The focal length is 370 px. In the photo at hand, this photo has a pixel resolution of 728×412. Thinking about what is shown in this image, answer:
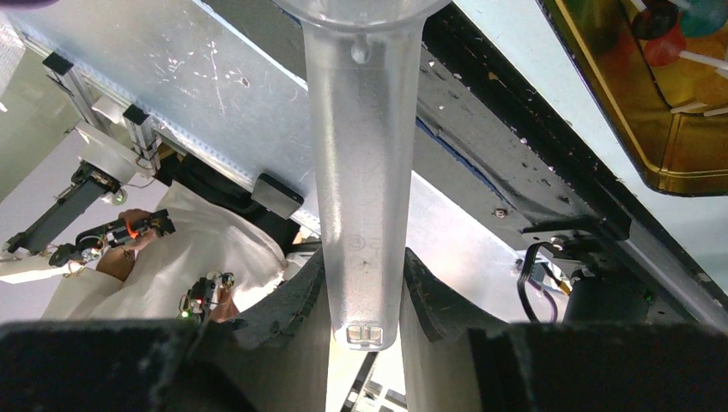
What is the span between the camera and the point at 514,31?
0.632 ft

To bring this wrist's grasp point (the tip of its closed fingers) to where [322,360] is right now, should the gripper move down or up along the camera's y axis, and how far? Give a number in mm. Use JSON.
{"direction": "down", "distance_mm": 26}

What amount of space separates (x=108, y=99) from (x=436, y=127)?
59.6cm

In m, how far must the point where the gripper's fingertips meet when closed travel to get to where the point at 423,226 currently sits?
0.325

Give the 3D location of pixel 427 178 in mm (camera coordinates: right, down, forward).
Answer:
(58, -27, 355)

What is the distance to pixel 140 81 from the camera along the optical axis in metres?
0.490

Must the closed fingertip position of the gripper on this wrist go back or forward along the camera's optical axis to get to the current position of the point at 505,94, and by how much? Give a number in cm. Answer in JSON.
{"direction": "forward", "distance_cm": 9.5}

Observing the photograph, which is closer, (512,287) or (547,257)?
(547,257)

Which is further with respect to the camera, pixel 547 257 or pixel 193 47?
pixel 547 257

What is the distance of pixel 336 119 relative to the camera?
3.35 inches

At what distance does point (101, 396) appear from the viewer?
0.102ft

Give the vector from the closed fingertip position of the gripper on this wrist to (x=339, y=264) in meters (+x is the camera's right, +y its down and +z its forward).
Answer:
(-0.008, 0.000, -0.036)

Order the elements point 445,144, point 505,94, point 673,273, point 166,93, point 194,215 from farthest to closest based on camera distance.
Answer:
point 194,215 → point 166,93 → point 673,273 → point 445,144 → point 505,94

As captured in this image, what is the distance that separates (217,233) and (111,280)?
31.8cm

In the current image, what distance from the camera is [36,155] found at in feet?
5.698

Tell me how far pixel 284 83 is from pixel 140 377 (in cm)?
32.7

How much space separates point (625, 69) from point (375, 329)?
0.162 meters

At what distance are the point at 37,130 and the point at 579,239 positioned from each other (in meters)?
2.278

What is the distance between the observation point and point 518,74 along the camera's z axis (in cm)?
22.3

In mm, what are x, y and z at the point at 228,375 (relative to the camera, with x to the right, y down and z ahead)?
(-17, 21, 46)

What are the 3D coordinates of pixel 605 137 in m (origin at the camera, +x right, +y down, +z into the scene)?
(0.146, -0.042, 0.224)

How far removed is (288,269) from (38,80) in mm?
1645

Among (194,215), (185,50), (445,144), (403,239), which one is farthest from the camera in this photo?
(194,215)

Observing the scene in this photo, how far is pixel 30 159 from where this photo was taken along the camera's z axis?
5.618ft

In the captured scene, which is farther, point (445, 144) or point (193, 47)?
point (193, 47)

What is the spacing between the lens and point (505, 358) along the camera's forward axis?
0.039 metres

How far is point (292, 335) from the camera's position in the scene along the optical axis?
0.067 m
